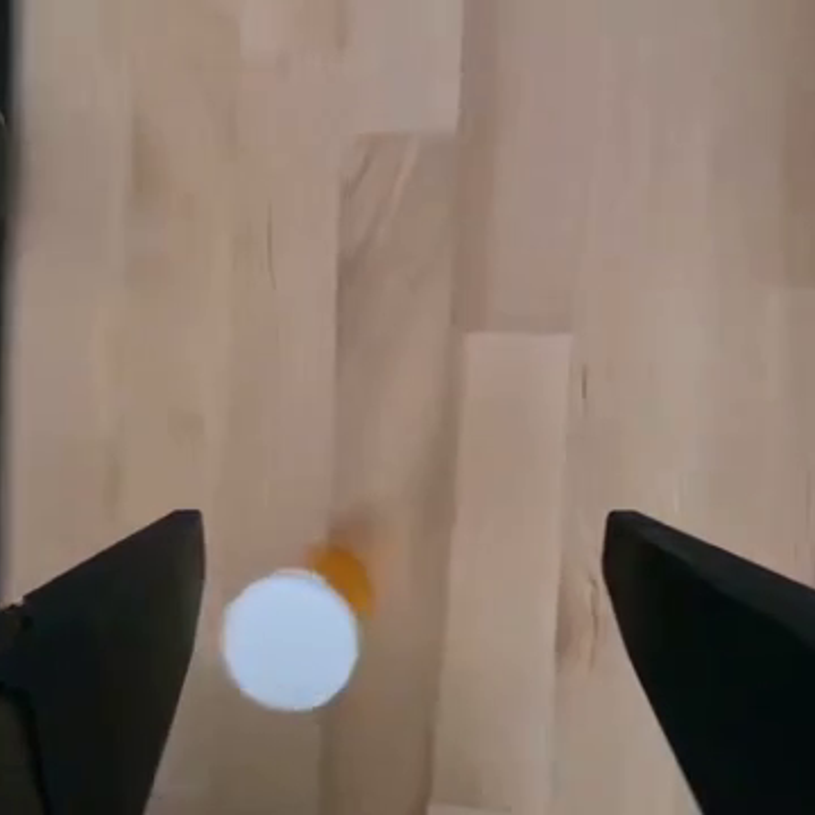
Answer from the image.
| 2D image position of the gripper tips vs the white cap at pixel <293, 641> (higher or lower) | higher |
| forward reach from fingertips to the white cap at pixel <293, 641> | 10.0 centimeters |
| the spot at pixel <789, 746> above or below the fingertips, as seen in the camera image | below |
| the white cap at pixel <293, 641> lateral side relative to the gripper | left |
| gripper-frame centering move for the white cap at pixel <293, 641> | left 2.7 centimeters / down 9.7 centimeters |
